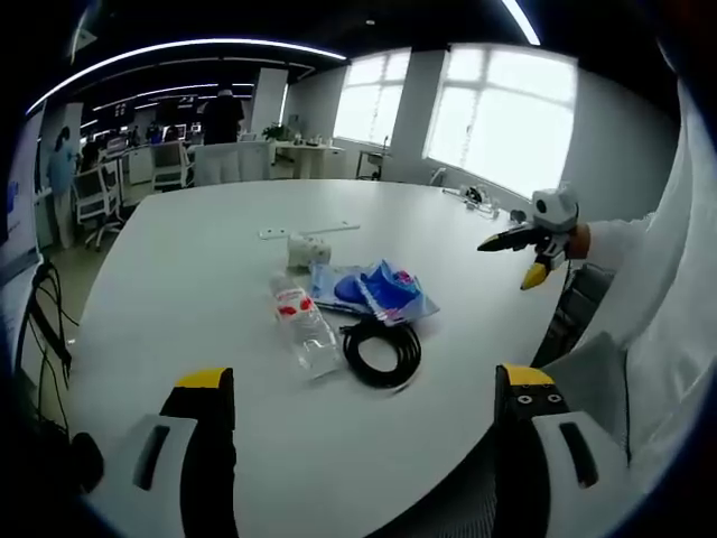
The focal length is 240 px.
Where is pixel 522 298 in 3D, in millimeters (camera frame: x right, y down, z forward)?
(422, 88, 526)

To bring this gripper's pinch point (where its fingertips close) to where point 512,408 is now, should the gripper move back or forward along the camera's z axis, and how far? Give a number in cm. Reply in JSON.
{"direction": "back", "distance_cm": 6.1}

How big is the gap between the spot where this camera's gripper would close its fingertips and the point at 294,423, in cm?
16.4

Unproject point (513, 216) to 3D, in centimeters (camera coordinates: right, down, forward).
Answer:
(108.4, -35.5, 144.9)

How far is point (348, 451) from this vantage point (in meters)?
0.19

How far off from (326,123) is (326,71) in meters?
1.50

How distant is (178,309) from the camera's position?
29.0 centimetres

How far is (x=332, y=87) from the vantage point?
158.42 inches

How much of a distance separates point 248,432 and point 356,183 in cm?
123.2

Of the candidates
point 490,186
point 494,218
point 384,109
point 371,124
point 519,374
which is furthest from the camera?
point 371,124

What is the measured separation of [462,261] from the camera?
2.097 feet

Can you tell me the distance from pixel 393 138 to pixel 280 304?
3.45m

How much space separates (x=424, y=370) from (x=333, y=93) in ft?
17.68

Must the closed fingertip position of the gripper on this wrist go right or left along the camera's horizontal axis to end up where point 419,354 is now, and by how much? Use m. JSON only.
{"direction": "right", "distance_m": 0.079}

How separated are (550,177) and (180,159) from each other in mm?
3750

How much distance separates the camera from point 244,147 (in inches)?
41.20

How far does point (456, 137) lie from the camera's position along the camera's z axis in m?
2.38

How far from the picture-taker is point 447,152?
2.54 m

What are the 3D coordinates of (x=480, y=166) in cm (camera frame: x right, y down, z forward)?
(129.2, -111.2, 225.7)

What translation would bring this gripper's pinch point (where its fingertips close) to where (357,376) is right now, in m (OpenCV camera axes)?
(-0.006, 0.091, 0.156)

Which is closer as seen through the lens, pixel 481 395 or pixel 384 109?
pixel 481 395

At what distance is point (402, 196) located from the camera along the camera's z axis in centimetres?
117.7

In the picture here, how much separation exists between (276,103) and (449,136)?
4478 mm

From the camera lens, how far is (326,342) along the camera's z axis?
26.0cm

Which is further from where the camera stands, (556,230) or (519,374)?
(556,230)

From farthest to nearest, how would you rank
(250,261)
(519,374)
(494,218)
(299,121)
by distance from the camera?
(299,121)
(494,218)
(250,261)
(519,374)

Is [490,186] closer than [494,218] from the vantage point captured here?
No
